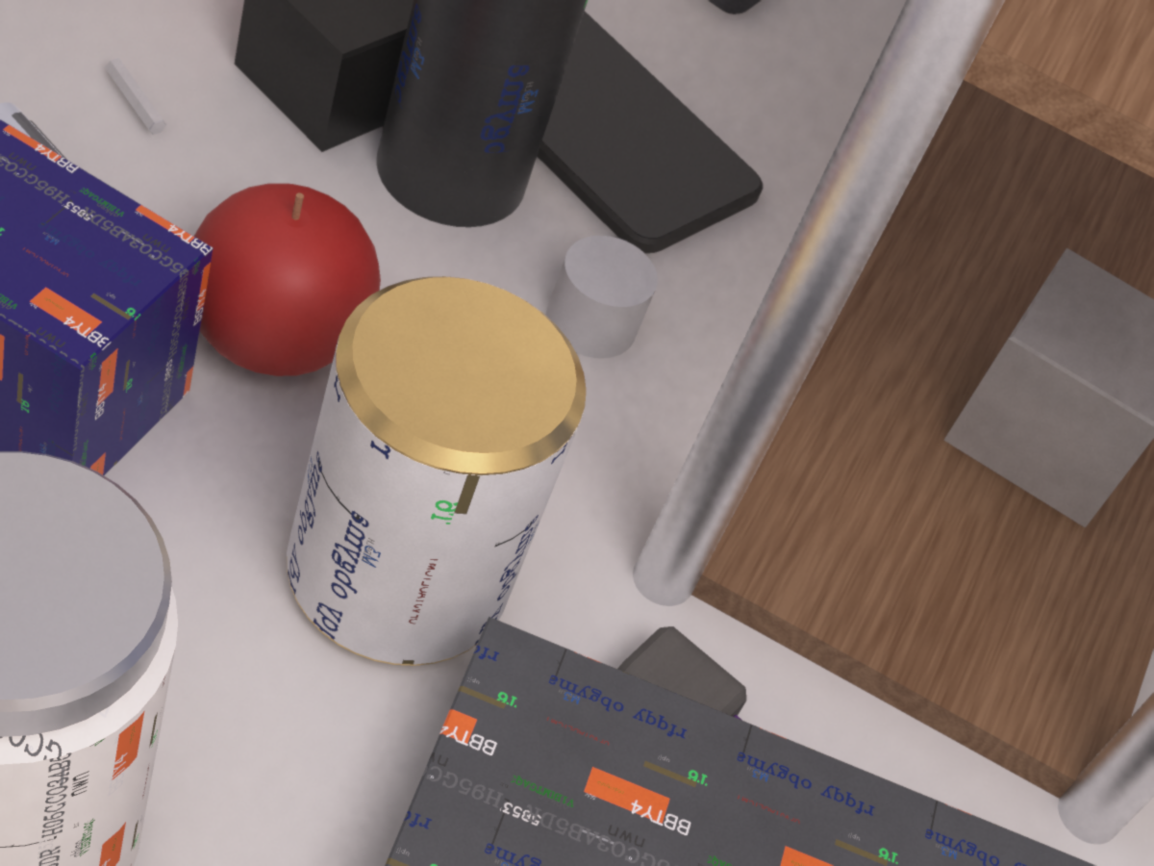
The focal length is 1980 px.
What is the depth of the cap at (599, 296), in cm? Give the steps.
Actual size ≈ 3.4 cm
Endpoints: (557, 281), (646, 313)
Size in the image = √((646 − 557)² + (313 − 281)²) = 95 px
Depth = focal length × actual size ÷ size in the image = 1980 × 3.4 ÷ 95 = 70.9 cm
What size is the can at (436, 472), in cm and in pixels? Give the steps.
Actual size ≈ 12.6 cm
Endpoints: (389, 663), (484, 283)
Size in the image = √((484 − 389)² + (663 − 283)²) = 392 px
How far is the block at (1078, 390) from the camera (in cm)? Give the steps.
Actual size ≈ 8.3 cm
Endpoints: (1018, 486), (1141, 292)
Size in the image = √((1141 − 1018)² + (486 − 292)²) = 230 px
Depth = focal length × actual size ÷ size in the image = 1980 × 8.3 ÷ 230 = 71.5 cm
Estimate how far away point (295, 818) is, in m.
0.59
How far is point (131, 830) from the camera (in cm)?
52.8
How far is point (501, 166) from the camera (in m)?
0.74
